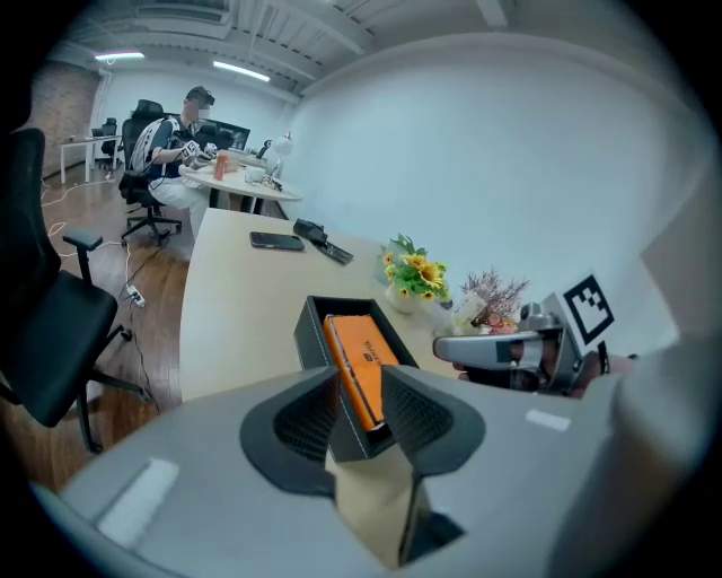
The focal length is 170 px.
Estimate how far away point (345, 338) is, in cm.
22.3
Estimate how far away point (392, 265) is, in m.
0.470
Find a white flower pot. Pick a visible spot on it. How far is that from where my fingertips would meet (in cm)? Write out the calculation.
Where the fingertips would meet: pixel (372, 365), depth ≈ 11.0 cm
White flower pot: pixel (404, 306), depth ≈ 49.9 cm
Forward = object depth - fingertip depth = 49.9 - 11.0 = 38.9 cm
Right of the fingertips ≈ 12.3 cm
Down from the fingertips ≈ 0.6 cm
Straight-line distance = √(forward² + right² + down²) = √(38.9² + 12.3² + 0.6²) = 40.8 cm
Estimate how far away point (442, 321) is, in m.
0.593
